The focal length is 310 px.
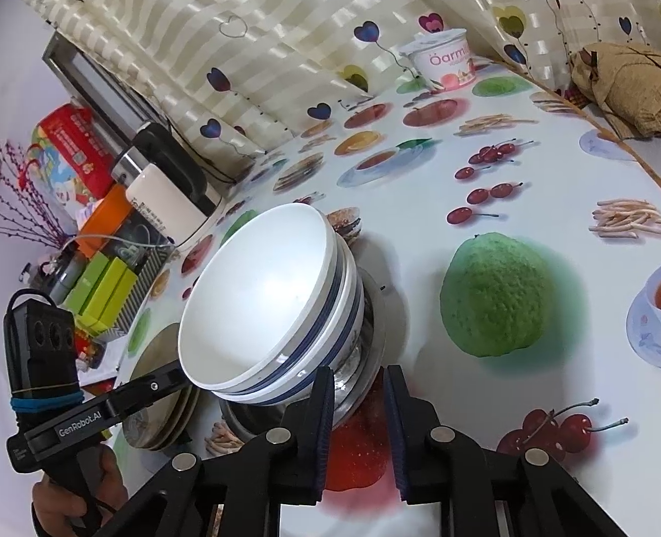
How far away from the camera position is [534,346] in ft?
0.436

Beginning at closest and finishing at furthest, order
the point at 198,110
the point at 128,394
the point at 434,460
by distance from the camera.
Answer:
the point at 434,460
the point at 128,394
the point at 198,110

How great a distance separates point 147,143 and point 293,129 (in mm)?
317

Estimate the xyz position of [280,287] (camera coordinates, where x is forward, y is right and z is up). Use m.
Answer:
(0.189, -0.031, -0.011)

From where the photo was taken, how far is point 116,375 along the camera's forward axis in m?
0.488

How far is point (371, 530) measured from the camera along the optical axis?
11.6 cm

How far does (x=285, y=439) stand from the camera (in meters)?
0.073

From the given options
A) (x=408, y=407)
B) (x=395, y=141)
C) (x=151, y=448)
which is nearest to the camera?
(x=408, y=407)

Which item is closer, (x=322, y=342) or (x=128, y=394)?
(x=322, y=342)

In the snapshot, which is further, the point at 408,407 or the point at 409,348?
the point at 409,348

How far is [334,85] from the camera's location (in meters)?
0.541

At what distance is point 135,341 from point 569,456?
59.6 cm

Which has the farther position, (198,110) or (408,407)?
(198,110)

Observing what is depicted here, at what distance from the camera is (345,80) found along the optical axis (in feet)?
1.752

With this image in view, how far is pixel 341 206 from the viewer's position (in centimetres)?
33.0

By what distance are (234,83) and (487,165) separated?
1.734ft

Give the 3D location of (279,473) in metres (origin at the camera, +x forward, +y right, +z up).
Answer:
(0.064, -0.014, -0.050)

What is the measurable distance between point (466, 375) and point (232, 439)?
7.16 inches

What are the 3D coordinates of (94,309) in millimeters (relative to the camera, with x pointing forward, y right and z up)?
(514, -504, -73)

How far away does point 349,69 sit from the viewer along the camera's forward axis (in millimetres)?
524

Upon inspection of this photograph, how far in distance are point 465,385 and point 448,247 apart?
10.3 cm

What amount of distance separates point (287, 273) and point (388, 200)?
0.147 metres

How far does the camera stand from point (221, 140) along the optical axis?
2.053 feet
